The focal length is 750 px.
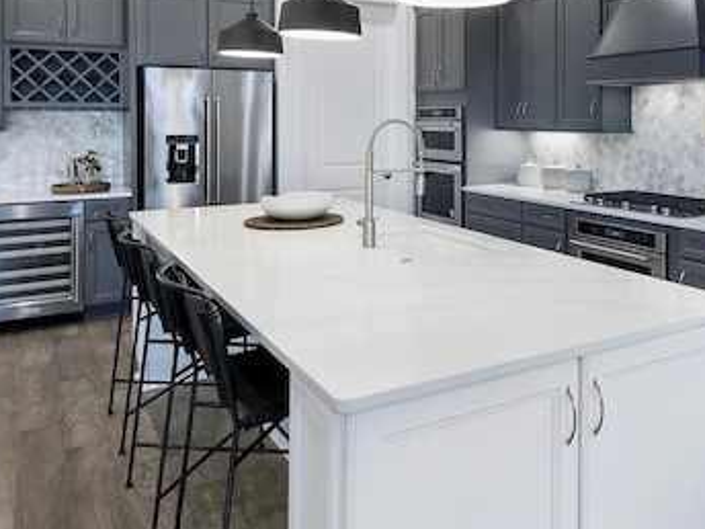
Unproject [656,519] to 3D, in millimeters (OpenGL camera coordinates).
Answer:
(795, -668, -1903)

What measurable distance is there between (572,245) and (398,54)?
2612 millimetres

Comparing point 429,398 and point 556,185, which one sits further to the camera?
point 556,185

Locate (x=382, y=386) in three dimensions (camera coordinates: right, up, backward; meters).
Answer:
(0.06, -0.23, -1.48)

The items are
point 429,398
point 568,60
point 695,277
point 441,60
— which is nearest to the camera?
point 429,398

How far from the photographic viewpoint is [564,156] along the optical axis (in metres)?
5.50

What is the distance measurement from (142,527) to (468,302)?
1.48m

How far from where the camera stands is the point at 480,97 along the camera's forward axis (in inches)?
219

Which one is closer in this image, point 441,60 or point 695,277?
point 695,277

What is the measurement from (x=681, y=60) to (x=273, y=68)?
316cm

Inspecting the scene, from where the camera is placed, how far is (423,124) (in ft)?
20.1

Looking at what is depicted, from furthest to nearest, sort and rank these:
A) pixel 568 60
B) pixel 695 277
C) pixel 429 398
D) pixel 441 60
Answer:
pixel 441 60 → pixel 568 60 → pixel 695 277 → pixel 429 398

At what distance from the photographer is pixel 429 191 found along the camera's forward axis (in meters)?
6.04

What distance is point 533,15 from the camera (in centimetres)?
513

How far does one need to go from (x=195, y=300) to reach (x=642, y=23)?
127 inches

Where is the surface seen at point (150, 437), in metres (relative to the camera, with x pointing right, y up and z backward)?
(-0.88, -0.77, -3.60)

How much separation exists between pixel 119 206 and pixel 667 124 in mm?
3811

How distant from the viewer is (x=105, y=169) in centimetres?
613

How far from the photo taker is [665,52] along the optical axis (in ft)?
12.8

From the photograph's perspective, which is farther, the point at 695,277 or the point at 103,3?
the point at 103,3

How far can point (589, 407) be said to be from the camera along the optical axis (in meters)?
1.75

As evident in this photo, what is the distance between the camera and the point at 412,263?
8.97 ft

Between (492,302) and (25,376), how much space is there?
10.9ft
